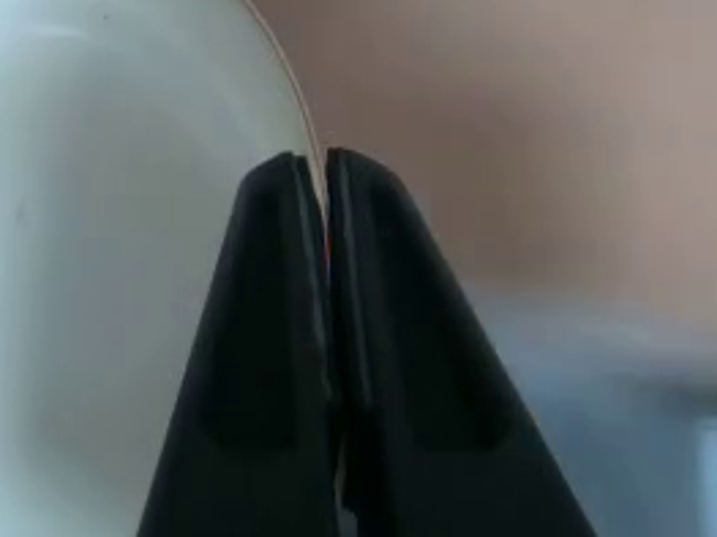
Q1. Checking: how far is the spot at pixel <385, 14> from my camera right now?
A1. 240 millimeters

Q2. What's the z-distance of the spot at pixel <587, 39> from the camera?
A2. 229 millimeters

Q3. If you measured from the camera, how much farther would the spot at pixel <576, 151> be than the spot at pixel <91, 1>?
A3. 59 millimeters

Q4. how far away is the spot at pixel <238, 94> from the camera in this shot
A4. 153 millimeters

Q5. Out of the spot at pixel <691, 151> and the spot at pixel <192, 154>, which is closer in?
A5. the spot at pixel <192, 154>

